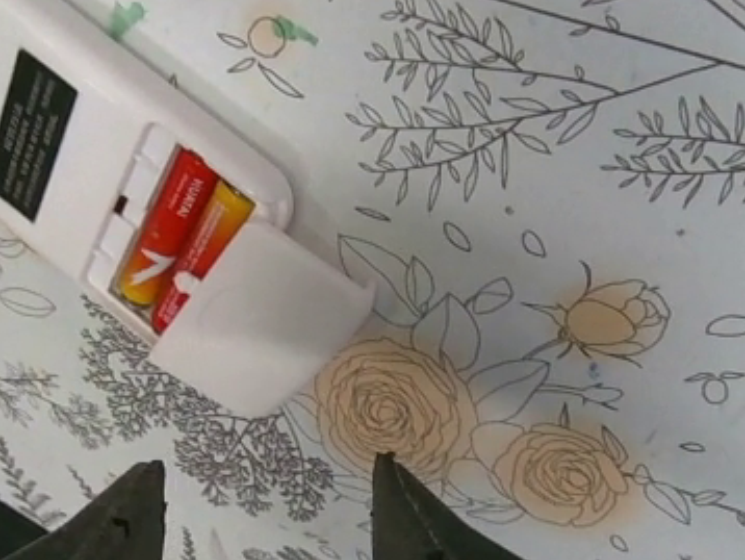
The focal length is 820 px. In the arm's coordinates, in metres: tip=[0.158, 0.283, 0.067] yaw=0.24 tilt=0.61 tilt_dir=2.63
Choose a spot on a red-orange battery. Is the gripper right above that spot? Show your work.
Red-orange battery: pixel (188, 182)
Spot straight below the gripper: (376, 366)
Gap right in the picture: about -0.039 m
Gap up in the picture: about 0.042 m
Picture right, in the arm's axes = (cos(yaw), sin(yaw)) = (cos(0.24), sin(0.24)) = (0.971, 0.238)
Picture up, in the arm's axes = (-sin(yaw), cos(yaw)) = (-0.238, 0.971)
Move = gap right * picture right + gap up * picture up = -0.039 * (0.971, 0.238) + 0.042 * (-0.238, 0.971) = (-0.048, 0.032) m
Target = tip + move = (0.158, 0.283) + (-0.048, 0.032) = (0.110, 0.315) m
Length of the move = sqrt((-0.048)^2 + 0.032^2) = 0.058 m
Lined up (within 0.02 m)? 0.058 >= 0.02, so no
